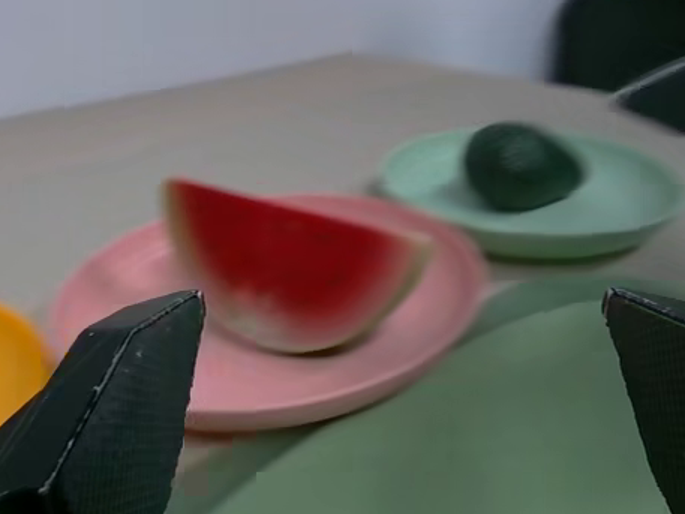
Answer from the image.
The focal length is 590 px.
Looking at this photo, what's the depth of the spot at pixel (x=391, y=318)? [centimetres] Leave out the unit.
27.7
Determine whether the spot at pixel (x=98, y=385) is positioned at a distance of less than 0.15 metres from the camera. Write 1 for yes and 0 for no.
1
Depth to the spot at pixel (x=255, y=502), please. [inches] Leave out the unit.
7.5
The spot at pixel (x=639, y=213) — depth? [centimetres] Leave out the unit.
36.7
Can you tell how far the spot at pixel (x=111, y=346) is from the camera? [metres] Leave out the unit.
0.074
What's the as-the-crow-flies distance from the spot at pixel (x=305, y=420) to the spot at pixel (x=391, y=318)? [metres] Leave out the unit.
0.079
